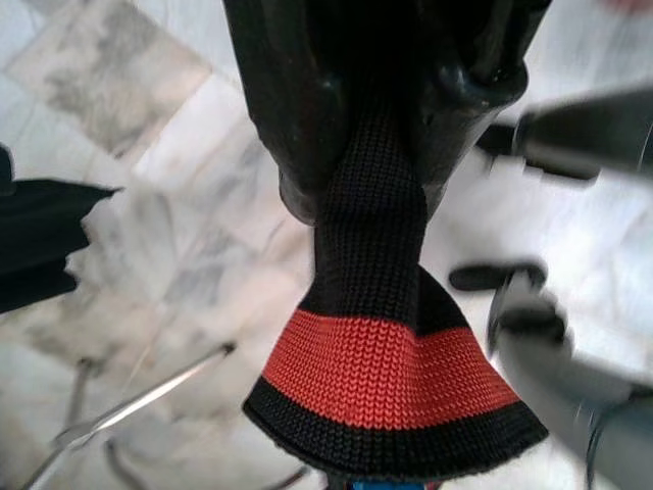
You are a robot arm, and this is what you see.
Could you estimate how far pixel (536, 114) is from the camera?
1) 0.269 metres 2) 0.450 metres 3) 0.754 metres 4) 0.161 metres
=> 2) 0.450 metres
How far is pixel (617, 419) to pixel (280, 145)?
1) 0.211 metres 2) 0.336 metres
=> 2) 0.336 metres
Which is at a greater distance from the camera, pixel (617, 419) or pixel (190, 463)?
1) pixel (617, 419) 2) pixel (190, 463)
=> 2) pixel (190, 463)
